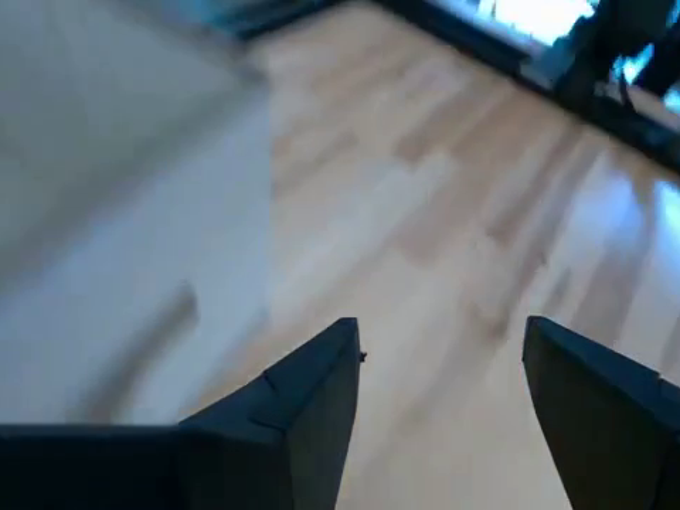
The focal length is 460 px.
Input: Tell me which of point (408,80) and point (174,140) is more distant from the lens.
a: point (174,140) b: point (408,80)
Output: b
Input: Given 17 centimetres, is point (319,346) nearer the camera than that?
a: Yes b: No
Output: a
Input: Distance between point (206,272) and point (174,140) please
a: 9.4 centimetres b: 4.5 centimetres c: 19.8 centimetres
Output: a
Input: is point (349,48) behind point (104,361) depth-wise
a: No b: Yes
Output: b
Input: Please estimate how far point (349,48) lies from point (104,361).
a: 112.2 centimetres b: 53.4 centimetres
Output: b
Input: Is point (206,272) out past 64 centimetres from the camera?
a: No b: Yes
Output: a
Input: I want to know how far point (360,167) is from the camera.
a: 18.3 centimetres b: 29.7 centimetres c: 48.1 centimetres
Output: c
